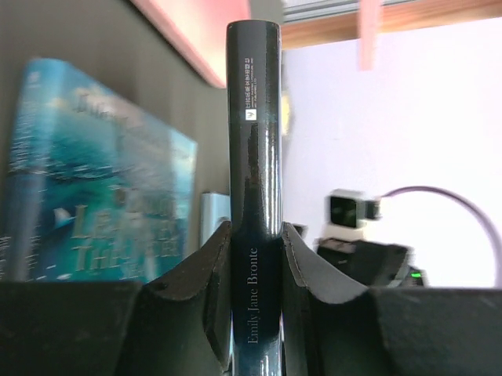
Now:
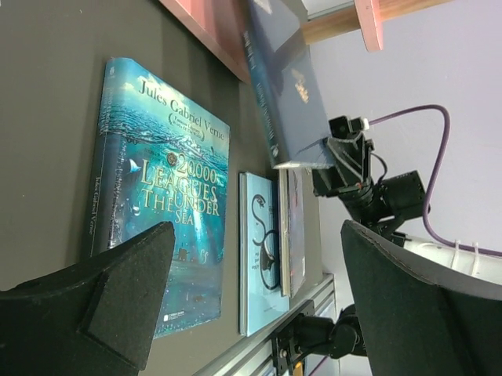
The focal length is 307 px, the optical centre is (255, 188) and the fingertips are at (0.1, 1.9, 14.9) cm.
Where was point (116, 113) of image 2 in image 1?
[38, 142]
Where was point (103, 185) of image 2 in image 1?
[12, 250]
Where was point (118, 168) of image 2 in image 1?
[37, 224]
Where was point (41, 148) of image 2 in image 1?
out of view
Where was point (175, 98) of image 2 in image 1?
[129, 114]
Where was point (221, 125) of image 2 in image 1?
[186, 143]
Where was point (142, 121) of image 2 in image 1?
[78, 152]
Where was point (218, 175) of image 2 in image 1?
[179, 206]
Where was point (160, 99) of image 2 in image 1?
[106, 118]
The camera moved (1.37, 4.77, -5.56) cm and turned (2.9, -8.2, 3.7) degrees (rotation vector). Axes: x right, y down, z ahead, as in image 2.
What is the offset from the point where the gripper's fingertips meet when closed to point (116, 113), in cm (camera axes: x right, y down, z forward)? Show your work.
In image 1: (38, 142)
Lens distortion: small
Corrected for the turn = (38, 142) rotated by (-2.9, 8.2, -3.7) degrees = (97, 172)
Parallax in y = 172 - 113 = 59 px
Pixels from centre = 172 - 188 = -16 px
Depth = (focal length · move down - pixels from centre · move ahead) / parallax = (307 · 4.77 - (-16) · (-5.56)) / 59 = (1464.39 - 88.96) / 59 = 1375.43 / 59 = 23.3 cm
Right of the camera = (x - centre x) · depth / focal length = (116 - 255) · 23.3 / 307 = -10.5 cm
Down from the camera = (y - centre y) · depth / focal length = (113 - 188) · 23.3 / 307 = -5.7 cm
From the fingertips = (right, down, depth) - fingertips = (-10.5, -5.7, 23.3) - (0.1, 1.9, 14.9) = (-10.6, -7.6, 8.4) cm
Would the fingertips close on that exact spot? no
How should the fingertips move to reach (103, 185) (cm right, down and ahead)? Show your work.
In image 1: (12, 250)
Lens distortion: small
Corrected for the turn = (12, 250) rotated by (-2.9, 8.2, -3.7) degrees = (79, 273)
Parallax in y = 273 - 185 = 88 px
Pixels from centre = 273 - 188 = 85 px
Depth = (focal length · move down - pixels from centre · move ahead) / parallax = (307 · 4.77 - 85 · (-5.56)) / 88 = (1464.39 - (-472.6)) / 88 = 1936.99 / 88 = 22.0 cm
Right of the camera = (x - centre x) · depth / focal length = (103 - 255) · 22.0 / 307 = -10.9 cm
Down from the camera = (y - centre y) · depth / focal length = (185 - 188) · 22.0 / 307 = -0.2 cm
From the fingertips = (right, down, depth) - fingertips = (-10.9, -0.2, 22.0) - (0.1, 1.9, 14.9) = (-11.0, -2.1, 7.1) cm
Would the fingertips close on that exact spot? no
